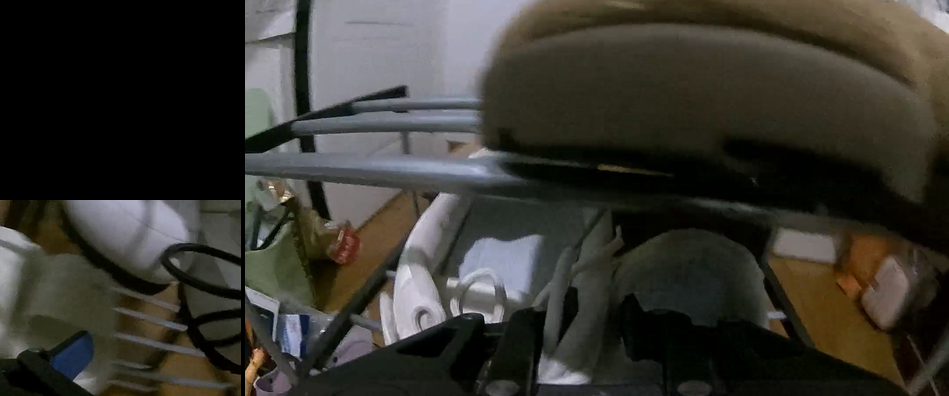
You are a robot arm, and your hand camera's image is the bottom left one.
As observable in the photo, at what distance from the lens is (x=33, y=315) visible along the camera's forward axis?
0.755 ft

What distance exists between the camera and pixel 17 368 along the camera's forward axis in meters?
0.096

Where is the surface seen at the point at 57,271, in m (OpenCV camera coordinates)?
(-0.063, -0.025, 0.266)

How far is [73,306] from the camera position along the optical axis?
0.253 m

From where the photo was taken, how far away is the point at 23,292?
238 mm

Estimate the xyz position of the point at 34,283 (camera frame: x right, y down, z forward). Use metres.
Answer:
(-0.081, -0.012, 0.247)

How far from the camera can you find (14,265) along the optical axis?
0.243 meters

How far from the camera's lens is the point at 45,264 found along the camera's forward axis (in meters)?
0.265

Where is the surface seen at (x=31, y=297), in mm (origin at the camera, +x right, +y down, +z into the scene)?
(-81, 1, 237)

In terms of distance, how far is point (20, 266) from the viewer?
0.248 m

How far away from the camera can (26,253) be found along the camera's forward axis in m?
0.261

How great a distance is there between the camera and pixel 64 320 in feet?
0.791
